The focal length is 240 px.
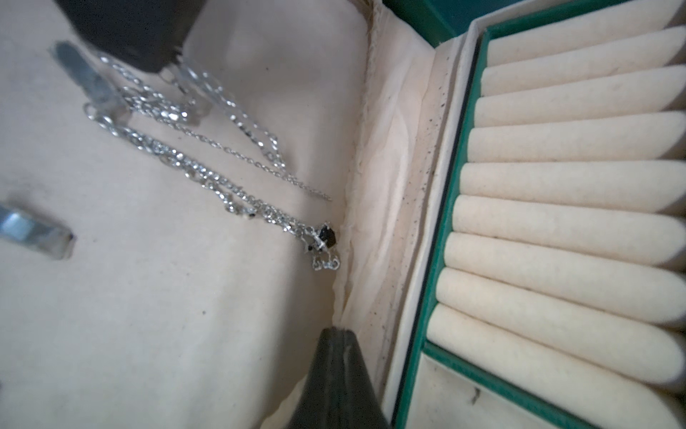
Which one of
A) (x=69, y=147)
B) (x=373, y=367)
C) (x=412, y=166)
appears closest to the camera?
(x=69, y=147)

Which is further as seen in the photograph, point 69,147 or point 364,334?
point 364,334

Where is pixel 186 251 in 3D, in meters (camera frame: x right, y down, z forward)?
(-0.059, 0.015, 0.092)

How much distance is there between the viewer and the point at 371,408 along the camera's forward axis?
0.06 metres

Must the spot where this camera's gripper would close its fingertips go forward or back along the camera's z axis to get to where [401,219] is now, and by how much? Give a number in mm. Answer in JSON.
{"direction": "forward", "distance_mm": 25}

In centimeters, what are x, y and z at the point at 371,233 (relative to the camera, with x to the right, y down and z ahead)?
(1.6, 1.2, 12.0)

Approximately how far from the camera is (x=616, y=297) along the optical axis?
0.237 ft

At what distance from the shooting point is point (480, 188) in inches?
4.17

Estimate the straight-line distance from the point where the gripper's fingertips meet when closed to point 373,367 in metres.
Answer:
0.02

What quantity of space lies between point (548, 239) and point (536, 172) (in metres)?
0.03

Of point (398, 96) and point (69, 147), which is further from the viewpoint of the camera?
point (398, 96)

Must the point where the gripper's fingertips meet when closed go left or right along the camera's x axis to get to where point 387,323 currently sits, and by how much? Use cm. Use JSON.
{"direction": "right", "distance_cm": 2.1}

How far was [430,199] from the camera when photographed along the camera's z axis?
0.11m

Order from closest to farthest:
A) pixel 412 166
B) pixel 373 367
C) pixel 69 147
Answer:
1. pixel 69 147
2. pixel 373 367
3. pixel 412 166

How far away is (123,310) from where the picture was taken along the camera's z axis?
8.3 centimetres

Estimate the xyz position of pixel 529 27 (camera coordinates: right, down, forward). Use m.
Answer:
(0.090, -0.080, 0.113)

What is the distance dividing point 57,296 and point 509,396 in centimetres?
15.1

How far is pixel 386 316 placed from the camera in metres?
0.11

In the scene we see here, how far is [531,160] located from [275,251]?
0.377ft

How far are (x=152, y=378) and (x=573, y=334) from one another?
14.5 cm

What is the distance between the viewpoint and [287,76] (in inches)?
4.37

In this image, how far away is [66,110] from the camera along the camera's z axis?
0.08 metres

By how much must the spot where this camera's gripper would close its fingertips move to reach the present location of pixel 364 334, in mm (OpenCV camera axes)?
(12, 4, 15)

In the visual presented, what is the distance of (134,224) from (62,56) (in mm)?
53

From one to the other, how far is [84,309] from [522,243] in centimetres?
15.6

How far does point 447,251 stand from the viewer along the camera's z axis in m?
0.11

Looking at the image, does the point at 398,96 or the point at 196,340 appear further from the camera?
the point at 398,96
